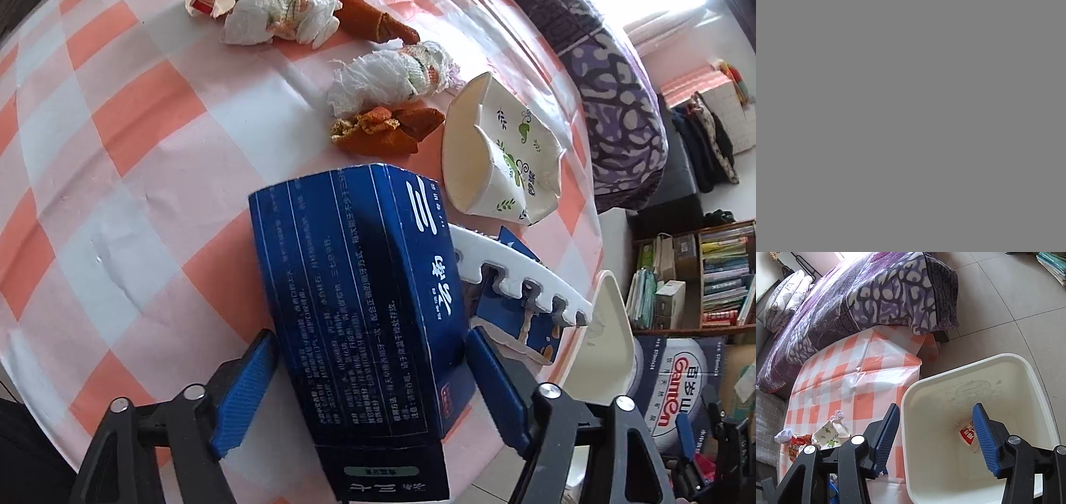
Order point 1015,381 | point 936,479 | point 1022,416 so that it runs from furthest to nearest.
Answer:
1. point 1022,416
2. point 936,479
3. point 1015,381

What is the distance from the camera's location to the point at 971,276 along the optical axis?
0.78m

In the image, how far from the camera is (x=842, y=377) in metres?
0.42

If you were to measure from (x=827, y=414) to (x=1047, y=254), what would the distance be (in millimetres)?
1028

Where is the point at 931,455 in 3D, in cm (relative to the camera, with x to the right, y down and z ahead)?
(3.6, 15.7, 31.5)

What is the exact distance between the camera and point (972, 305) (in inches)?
26.73

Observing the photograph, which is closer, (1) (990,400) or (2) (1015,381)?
(2) (1015,381)

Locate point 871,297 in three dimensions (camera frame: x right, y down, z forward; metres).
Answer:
(-0.127, -0.240, 0.466)

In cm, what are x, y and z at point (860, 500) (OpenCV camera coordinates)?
(-1.9, 4.1, 4.5)

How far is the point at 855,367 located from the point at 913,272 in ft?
0.98

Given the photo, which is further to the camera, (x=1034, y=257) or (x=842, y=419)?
(x=1034, y=257)

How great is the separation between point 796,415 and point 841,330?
1.148ft

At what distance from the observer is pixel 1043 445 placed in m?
0.19

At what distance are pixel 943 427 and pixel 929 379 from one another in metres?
0.19

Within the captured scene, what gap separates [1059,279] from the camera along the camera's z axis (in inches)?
16.38

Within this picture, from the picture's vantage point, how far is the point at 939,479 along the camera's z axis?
0.30 metres

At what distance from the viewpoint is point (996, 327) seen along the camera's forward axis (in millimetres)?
569

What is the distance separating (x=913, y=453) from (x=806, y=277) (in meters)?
2.30

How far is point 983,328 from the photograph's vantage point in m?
0.60

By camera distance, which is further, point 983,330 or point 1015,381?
point 983,330

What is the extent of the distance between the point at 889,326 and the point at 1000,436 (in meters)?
0.51

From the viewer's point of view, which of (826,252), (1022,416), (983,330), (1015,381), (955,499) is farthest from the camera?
(826,252)

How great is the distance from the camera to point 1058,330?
16.57 inches
